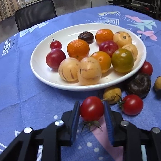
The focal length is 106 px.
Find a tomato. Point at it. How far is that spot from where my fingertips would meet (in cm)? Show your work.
Where the fingertips would meet: pixel (91, 103), depth ≈ 13.1 cm
Tomato: pixel (91, 108), depth ≈ 11.2 cm
Ahead = object depth − fingertip depth = 11.2 − 13.1 = -1.9 cm
Right of the fingertips ≈ 0.0 cm
Down from the fingertips ≈ 0.0 cm
Distance = √(ahead² + right² + down²) = √((-1.9)² + 0.0² + 0.0²) = 1.9 cm
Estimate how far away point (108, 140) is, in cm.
11.8
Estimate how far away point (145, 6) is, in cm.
125.1
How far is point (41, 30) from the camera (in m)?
0.390
